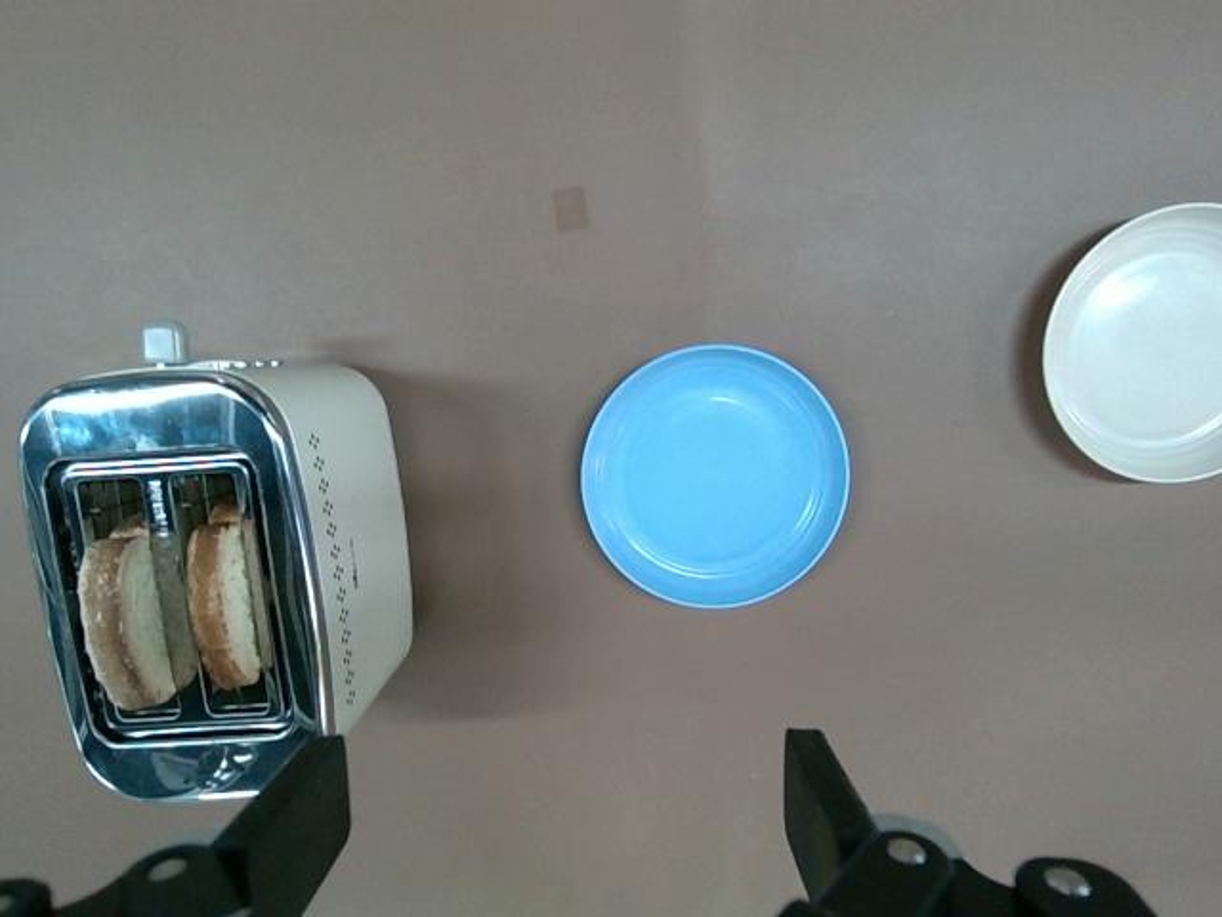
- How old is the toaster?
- I can't tell the toaster's age from a photo.
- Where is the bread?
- The bread is in the slots of the toaster.
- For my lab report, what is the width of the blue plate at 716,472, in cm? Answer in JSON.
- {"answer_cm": 20.2}
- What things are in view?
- A toaster holding bread, a blue plate, a white dish and the gripper's black fingers are in view.
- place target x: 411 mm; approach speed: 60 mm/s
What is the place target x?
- The place target x is 411 mm.
